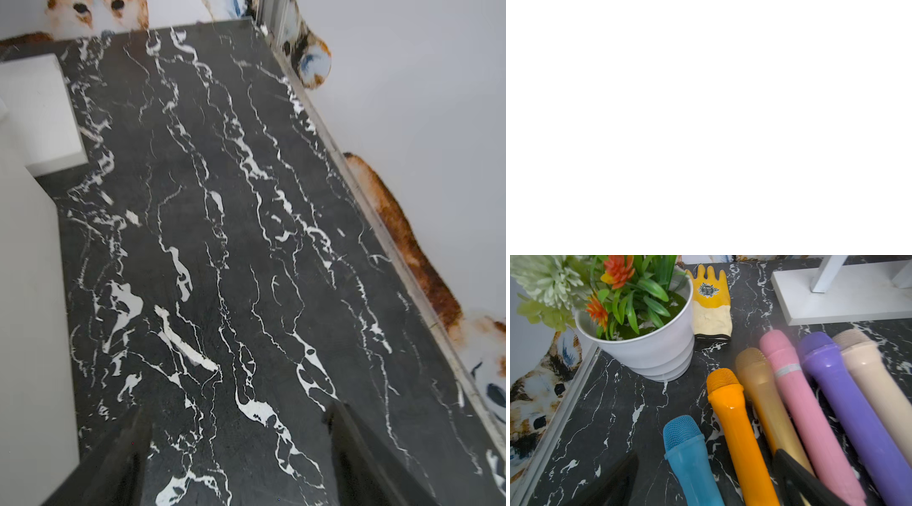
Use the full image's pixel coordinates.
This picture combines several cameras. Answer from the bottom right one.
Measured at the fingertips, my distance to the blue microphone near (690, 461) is 0.06 metres.
